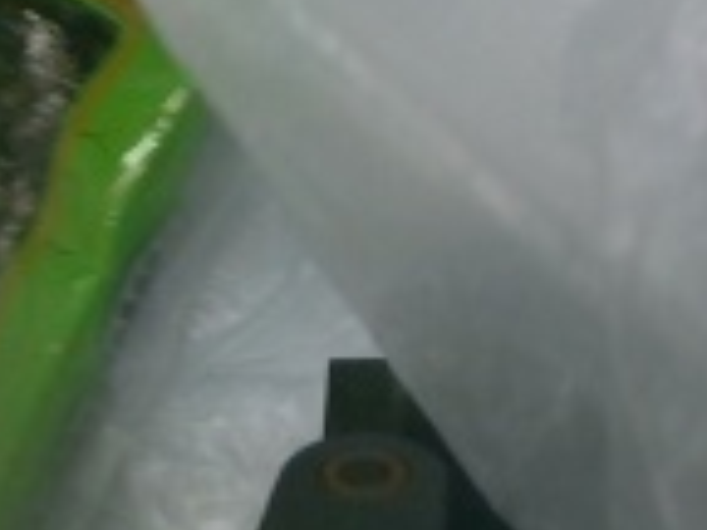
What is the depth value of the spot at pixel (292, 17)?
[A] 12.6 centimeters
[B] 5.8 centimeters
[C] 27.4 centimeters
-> [A] 12.6 centimeters
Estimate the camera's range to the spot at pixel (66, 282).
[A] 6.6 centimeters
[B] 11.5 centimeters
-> [B] 11.5 centimeters
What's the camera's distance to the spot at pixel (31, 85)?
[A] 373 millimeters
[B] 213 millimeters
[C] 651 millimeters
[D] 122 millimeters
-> [D] 122 millimeters
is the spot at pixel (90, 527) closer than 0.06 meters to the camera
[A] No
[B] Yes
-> [A] No
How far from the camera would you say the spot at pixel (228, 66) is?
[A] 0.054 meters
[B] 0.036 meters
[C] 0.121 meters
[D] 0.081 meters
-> [C] 0.121 meters
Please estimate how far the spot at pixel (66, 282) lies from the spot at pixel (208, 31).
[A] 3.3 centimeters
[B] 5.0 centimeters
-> [A] 3.3 centimeters
